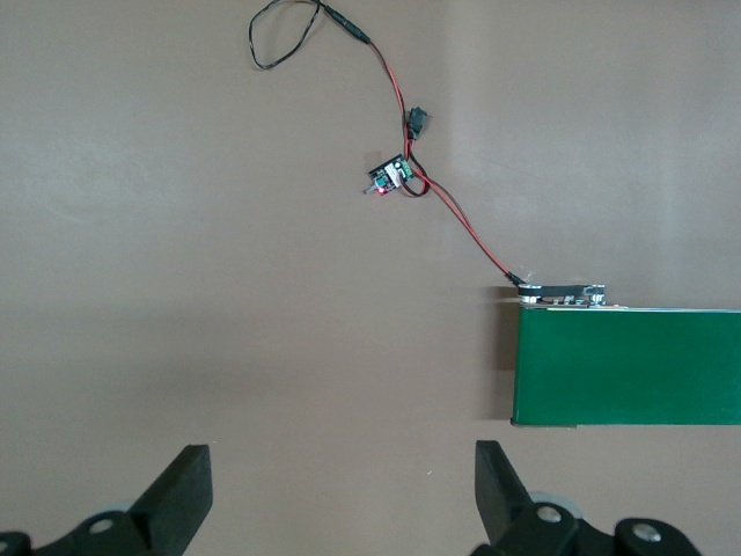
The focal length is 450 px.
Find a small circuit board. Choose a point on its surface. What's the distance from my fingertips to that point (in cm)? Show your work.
Where the fingertips would meet: at (346, 452), depth ~ 16.4 cm
Small circuit board: at (395, 173), depth ~ 57.9 cm
Forward = object depth - fingertip depth = 57.9 - 16.4 = 41.5 cm
Right of the fingertips ~ 3.7 cm
Down from the fingertips ~ -20.4 cm
Distance = sqrt(forward**2 + right**2 + down**2) = sqrt(41.5**2 + 3.7**2 + (-20.4)**2) = 46.4 cm
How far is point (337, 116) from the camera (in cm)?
57.9
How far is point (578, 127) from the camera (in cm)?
59.4
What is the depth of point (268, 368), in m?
0.612
